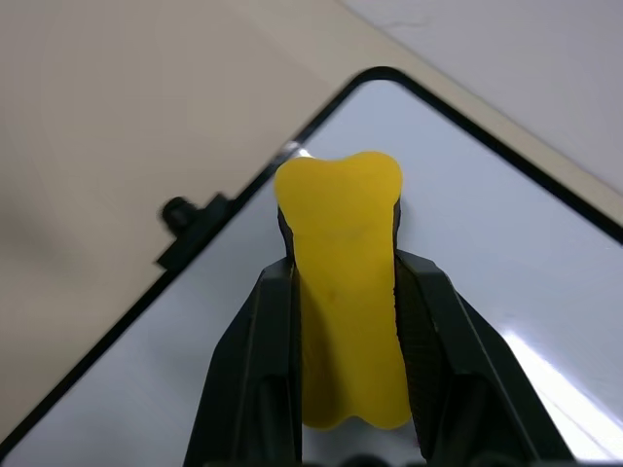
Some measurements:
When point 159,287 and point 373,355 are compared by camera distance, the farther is point 159,287.
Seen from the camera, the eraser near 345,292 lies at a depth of 4 inches.
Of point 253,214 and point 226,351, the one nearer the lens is point 226,351.
